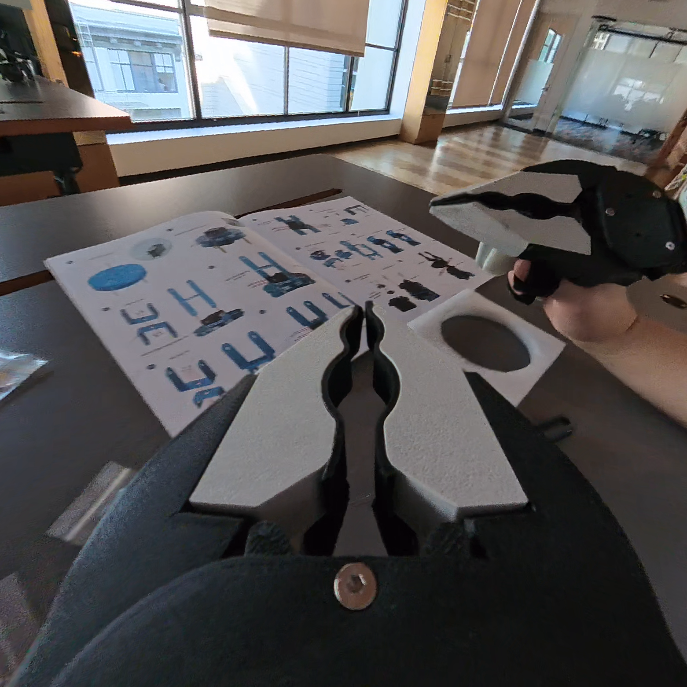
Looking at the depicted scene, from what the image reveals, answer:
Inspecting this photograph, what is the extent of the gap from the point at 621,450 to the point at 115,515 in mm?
325

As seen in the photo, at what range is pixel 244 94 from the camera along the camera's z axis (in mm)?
3797

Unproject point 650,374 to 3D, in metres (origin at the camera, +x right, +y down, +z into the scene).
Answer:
(0.258, 0.025, 0.279)

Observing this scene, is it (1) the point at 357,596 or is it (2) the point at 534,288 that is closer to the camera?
(1) the point at 357,596

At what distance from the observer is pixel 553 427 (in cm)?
25.4

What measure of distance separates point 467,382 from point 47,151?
1.327 m

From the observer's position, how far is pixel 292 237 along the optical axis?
1.475ft

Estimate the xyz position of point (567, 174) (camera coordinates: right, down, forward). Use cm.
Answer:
(15.2, -11.4, 22.6)

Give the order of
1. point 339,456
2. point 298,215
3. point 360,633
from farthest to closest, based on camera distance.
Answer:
point 298,215, point 339,456, point 360,633

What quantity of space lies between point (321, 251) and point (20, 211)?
336 millimetres

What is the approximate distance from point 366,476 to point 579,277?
0.183 meters

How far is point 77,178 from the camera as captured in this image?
7.900 ft

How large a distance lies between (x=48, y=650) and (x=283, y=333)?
0.259 m

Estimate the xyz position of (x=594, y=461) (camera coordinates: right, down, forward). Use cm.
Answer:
(18.6, 8.7, 25.0)

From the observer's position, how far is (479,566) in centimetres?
5.1

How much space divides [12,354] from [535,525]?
13.08 inches

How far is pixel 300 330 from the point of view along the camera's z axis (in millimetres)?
308

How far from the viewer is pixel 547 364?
0.322 m

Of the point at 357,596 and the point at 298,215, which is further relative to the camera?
the point at 298,215

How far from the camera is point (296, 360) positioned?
4.02 inches

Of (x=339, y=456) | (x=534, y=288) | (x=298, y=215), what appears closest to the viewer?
(x=339, y=456)

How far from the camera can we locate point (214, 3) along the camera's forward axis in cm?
310.8
